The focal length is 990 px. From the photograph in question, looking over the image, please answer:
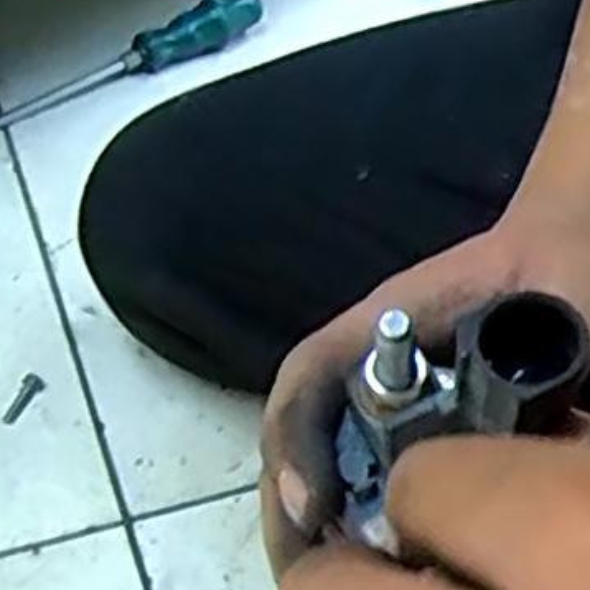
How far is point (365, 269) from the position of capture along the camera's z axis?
1.535 ft

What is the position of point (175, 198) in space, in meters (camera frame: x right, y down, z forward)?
(-0.051, -0.040, 0.438)

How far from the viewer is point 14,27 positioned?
70.3 cm

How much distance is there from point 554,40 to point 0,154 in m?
0.35

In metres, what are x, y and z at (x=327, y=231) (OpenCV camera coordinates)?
(0.015, -0.028, 0.457)

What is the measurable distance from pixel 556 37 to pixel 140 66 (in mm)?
326

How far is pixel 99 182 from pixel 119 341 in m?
0.11

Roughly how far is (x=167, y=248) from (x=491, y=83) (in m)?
0.16

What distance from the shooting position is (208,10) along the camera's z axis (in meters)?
0.72

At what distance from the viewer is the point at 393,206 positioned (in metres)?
0.46

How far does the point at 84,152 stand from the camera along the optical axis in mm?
646

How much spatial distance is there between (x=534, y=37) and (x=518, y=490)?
371 millimetres

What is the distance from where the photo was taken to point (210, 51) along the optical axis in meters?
0.72

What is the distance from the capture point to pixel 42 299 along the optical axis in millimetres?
544

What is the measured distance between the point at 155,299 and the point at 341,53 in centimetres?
13.7

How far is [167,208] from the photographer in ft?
1.44

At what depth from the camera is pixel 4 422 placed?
483 mm

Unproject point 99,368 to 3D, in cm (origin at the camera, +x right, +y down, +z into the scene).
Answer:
(-10.0, 3.8, 51.2)
